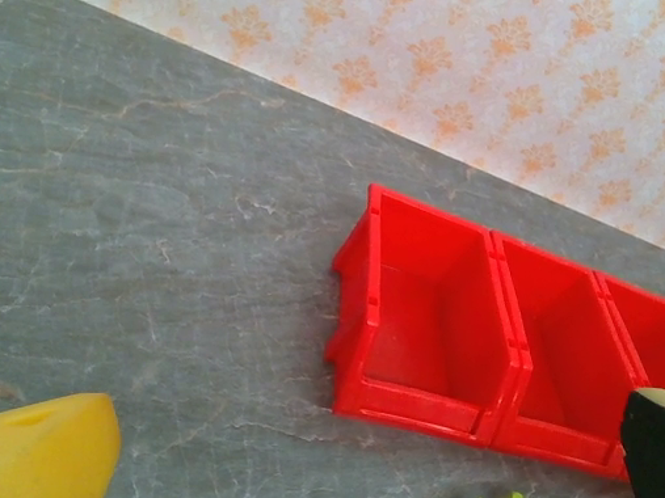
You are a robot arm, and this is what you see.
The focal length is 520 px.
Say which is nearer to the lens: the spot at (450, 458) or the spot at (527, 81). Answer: Closer: the spot at (450, 458)
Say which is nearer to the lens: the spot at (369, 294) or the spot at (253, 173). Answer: Closer: the spot at (369, 294)
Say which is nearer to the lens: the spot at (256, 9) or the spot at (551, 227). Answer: Closer: the spot at (256, 9)
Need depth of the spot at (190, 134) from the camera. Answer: Its depth is about 49.4 cm.
